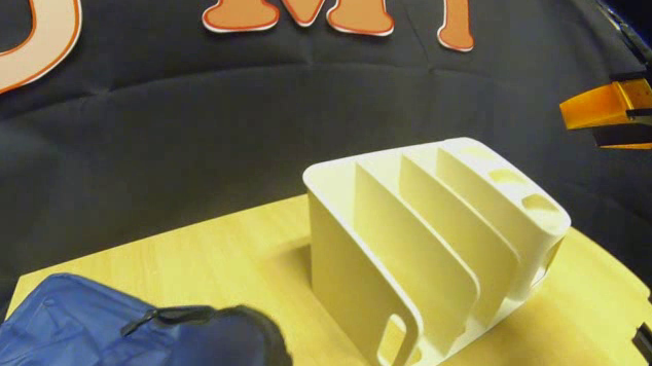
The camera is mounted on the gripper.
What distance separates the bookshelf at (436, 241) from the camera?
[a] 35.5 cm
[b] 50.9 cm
a
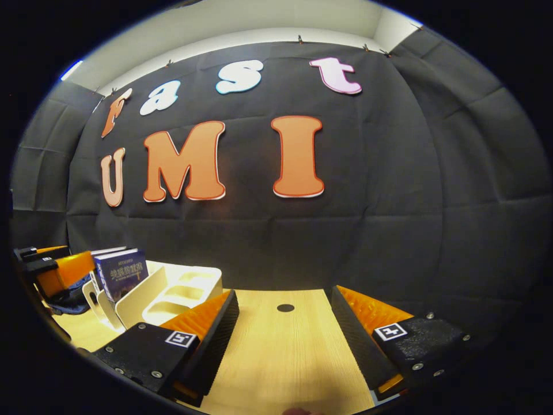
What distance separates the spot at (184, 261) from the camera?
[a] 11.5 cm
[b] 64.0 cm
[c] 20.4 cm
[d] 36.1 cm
b
